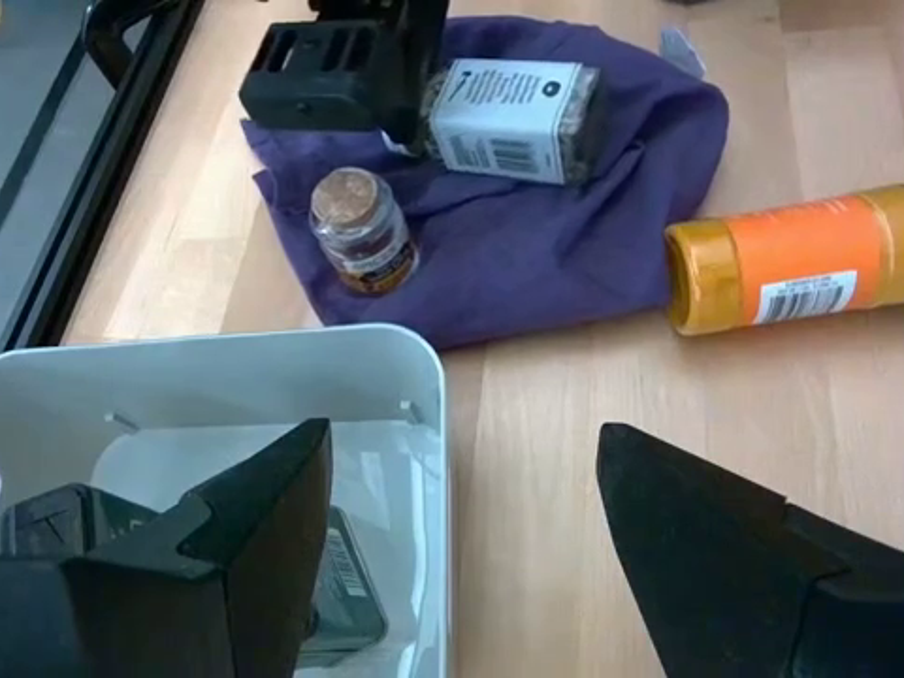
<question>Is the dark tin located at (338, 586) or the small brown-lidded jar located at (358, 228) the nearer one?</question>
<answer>The dark tin</answer>
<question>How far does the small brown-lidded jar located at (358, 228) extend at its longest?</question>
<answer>62 millimeters</answer>
